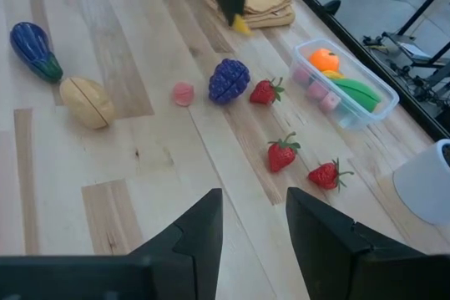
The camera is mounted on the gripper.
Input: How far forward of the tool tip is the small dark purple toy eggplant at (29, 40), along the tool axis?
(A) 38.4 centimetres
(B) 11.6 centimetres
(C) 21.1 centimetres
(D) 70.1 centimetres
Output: C
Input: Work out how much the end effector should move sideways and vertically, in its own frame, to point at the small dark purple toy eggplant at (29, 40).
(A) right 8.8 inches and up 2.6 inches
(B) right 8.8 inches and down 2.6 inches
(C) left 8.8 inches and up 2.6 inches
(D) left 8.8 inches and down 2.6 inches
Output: C
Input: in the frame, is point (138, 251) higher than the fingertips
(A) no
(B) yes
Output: A
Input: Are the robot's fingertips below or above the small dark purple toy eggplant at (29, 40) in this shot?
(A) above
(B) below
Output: B
